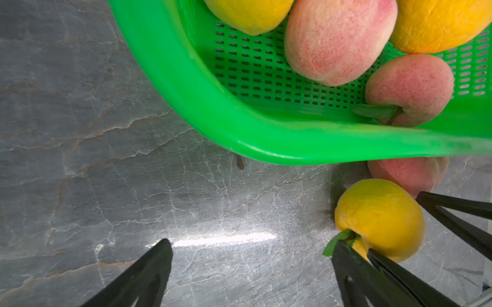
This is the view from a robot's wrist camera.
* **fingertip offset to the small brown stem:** Left 8mm, up 8mm and forward 75mm.
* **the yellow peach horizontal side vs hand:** Right.
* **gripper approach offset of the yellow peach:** 51mm.
